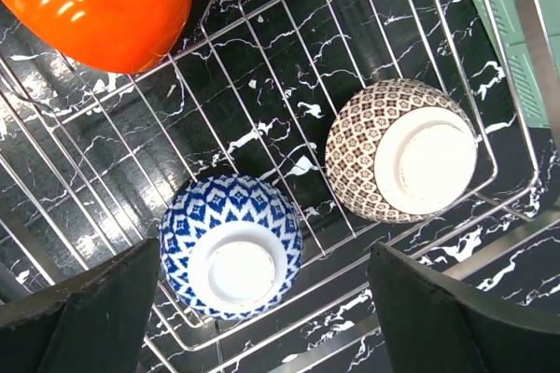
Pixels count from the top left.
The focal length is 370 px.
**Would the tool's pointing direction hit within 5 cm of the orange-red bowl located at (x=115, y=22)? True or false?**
false

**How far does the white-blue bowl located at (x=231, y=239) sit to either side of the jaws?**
left: 2.0 cm

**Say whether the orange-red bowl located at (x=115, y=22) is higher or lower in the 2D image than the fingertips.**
higher

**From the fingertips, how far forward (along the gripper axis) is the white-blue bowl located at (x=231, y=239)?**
5.4 cm

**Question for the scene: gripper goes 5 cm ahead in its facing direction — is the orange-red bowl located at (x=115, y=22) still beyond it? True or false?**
true

